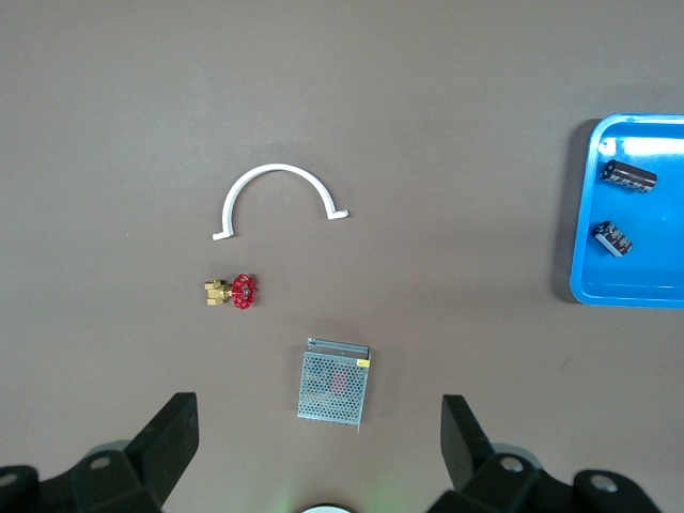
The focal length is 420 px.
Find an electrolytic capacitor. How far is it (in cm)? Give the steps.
Location: (621, 173)
Opposite edges: (603, 168), (654, 185)
Apparent size = √((654 − 603)² + (185 − 168)²) = 54 px
Real size ≈ 6.8 cm
Distance = focal length × real size ÷ apparent size = 420 × 6.8 ÷ 54 = 52.9 cm
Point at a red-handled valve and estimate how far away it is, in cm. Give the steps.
Location: (241, 291)
Opposite edges: (206, 291), (255, 291)
Apparent size = 255 − 206 = 49 px
Real size ≈ 7.4 cm
Distance = focal length × real size ÷ apparent size = 420 × 7.4 ÷ 49 = 63.4 cm
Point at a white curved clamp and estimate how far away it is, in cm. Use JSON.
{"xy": [333, 214], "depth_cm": 59.0}
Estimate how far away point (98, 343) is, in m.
0.671
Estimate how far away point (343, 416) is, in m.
0.642
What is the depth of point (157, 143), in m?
0.606
